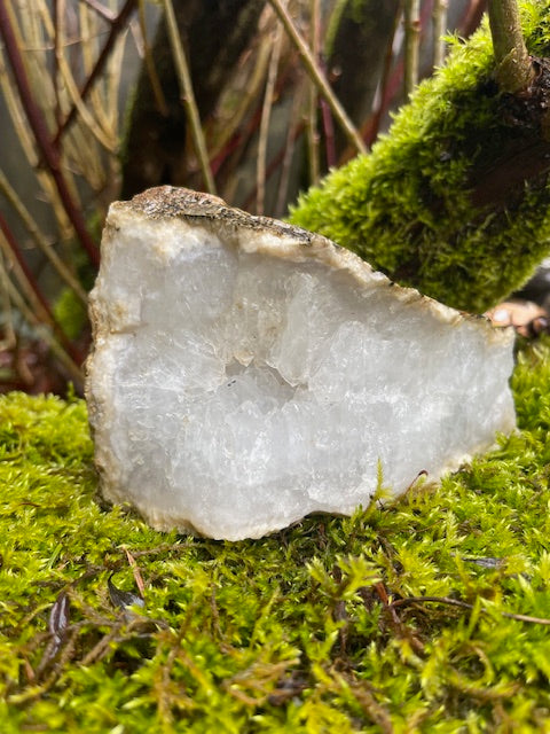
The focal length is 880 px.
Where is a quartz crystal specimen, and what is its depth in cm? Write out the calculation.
Pixel: (272, 373)
Opposite edges: (96, 335), (512, 421)
Size in pixels = √((512 − 96)² + (421 − 335)²) = 425 px
Real size ≈ 9.8 cm
Distance = focal length × real size ÷ size in pixels = 880 × 9.8 ÷ 425 = 20.3 cm
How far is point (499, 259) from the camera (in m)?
0.254
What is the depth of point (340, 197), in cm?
26.3
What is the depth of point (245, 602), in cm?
17.8
